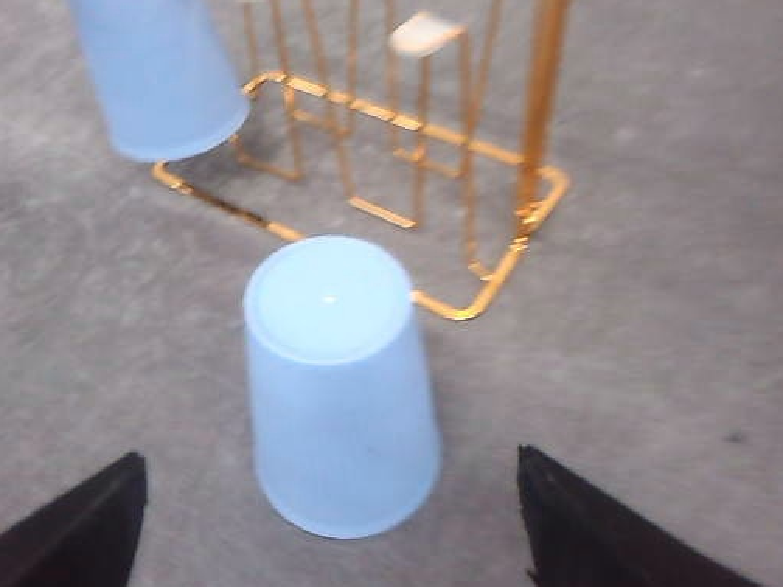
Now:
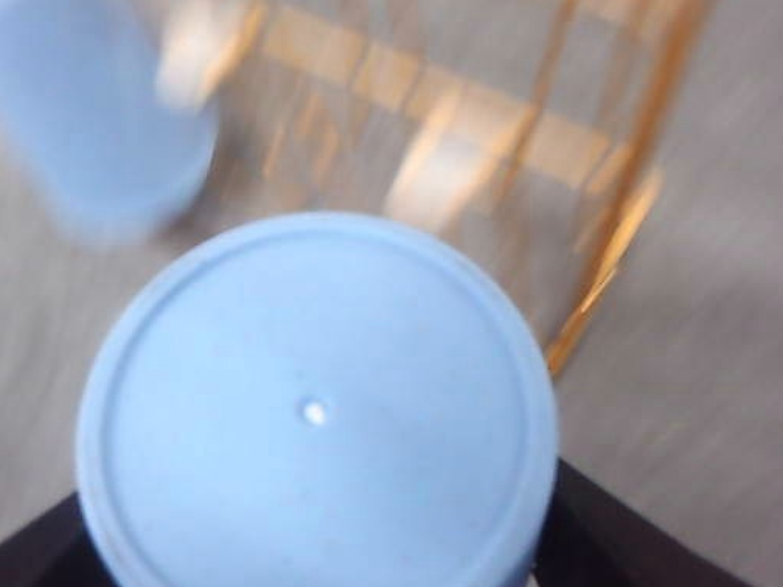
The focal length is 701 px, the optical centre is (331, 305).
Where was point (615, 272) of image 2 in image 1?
[546, 224]
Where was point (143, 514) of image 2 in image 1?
moved
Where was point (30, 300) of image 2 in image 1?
[69, 228]
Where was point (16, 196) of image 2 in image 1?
[65, 160]
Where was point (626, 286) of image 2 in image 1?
[554, 233]
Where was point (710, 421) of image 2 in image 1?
[618, 318]
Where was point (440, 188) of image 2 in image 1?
[428, 30]
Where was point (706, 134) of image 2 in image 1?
[612, 145]
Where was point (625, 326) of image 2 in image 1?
[553, 258]
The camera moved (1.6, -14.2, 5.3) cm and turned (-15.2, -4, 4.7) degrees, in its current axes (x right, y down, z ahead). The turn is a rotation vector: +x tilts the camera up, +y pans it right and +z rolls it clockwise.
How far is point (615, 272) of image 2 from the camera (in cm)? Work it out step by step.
In image 1: (546, 224)
Lens distortion: small
With the camera's turn undone = (546, 224) rotated by (15.2, 4, -4.7) degrees = (603, -2)
Parallax in y = -2 - 272 = -274 px
Pixels from centre = -2 - 305 = -307 px
Depth = (focal length · move down - pixels from centre · move ahead) / parallax = (701 · (-14.2) - (-307) · 5.3) / (-274) = (-9954.2 - (-1627.1)) / (-274) = -8327.1 / (-274) = 30.4 cm
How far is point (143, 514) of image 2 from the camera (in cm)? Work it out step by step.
In image 1: it moved, so can't triangulate
Depth ≈ 8.7 cm
